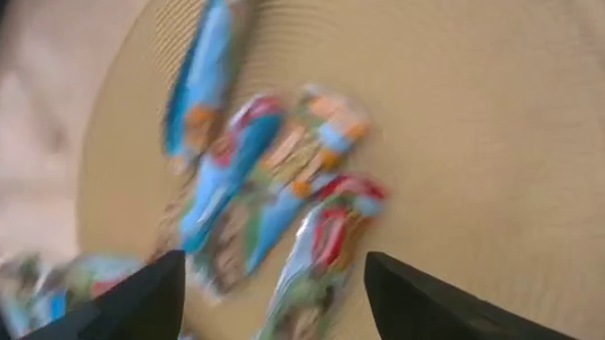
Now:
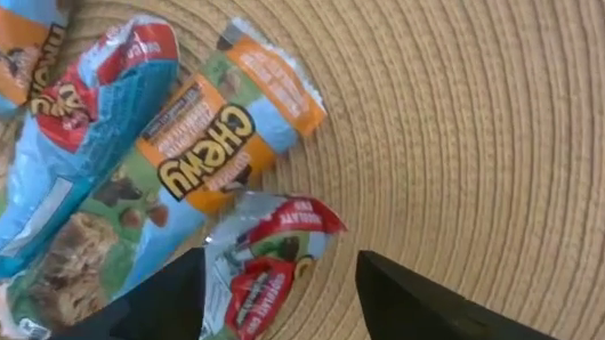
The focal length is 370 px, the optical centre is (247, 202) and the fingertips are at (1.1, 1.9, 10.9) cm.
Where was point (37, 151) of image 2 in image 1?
[207, 172]
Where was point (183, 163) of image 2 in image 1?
[283, 167]
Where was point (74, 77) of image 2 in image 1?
[227, 130]
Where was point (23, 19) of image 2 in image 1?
[204, 108]
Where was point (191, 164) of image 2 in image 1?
[287, 167]
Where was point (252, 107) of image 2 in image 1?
[320, 129]
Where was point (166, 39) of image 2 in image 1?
[271, 102]
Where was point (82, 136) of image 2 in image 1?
[229, 159]
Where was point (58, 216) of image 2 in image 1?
[218, 206]
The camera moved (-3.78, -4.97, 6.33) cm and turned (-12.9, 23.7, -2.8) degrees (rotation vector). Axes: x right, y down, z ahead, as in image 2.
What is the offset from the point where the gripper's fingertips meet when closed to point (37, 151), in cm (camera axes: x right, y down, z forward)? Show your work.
In image 1: (207, 172)
Lens distortion: small
With the camera's turn undone = (207, 172) rotated by (12.9, -23.7, 2.8) degrees = (31, 66)
Disparity in y = 66 - 151 = -85 px
Pixels from centre = 66 - 202 = -136 px
Depth = (focal length * move down - pixels from centre * move ahead) / disparity = (370 * (-4.97) - (-136) * 6.33) / (-85) = (-1838.9 - (-860.88)) / (-85) = -978.02 / (-85) = 11.5 cm
Right of the camera = (x - centre x) * depth / focal length = (37 - 247) * 11.5 / 370 = -6.5 cm
Down from the camera = (y - centre y) * depth / focal length = (151 - 202) * 11.5 / 370 = -1.6 cm
Offset = (right, down, depth) - fingertips = (-6.5, -1.6, 11.5) - (1.1, 1.9, 10.9) = (-7.6, -3.5, 0.6) cm
Between the fingers? no
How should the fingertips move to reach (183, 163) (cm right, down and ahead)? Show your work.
In image 1: (283, 167)
Lens distortion: small
With the camera's turn undone = (283, 167) rotated by (12.9, -23.7, 2.8) degrees = (127, 73)
Disparity in y = 73 - 163 = -90 px
Pixels from centre = 73 - 202 = -129 px
Depth = (focal length * move down - pixels from centre * move ahead) / disparity = (370 * (-4.97) - (-129) * 6.33) / (-90) = (-1838.9 - (-816.57)) / (-90) = -1022.33 / (-90) = 11.4 cm
Right of the camera = (x - centre x) * depth / focal length = (183 - 247) * 11.4 / 370 = -2.0 cm
Down from the camera = (y - centre y) * depth / focal length = (163 - 202) * 11.4 / 370 = -1.2 cm
Offset = (right, down, depth) - fingertips = (-2.0, -1.2, 11.4) - (1.1, 1.9, 10.9) = (-3.1, -3.1, 0.5) cm
Between the fingers? no
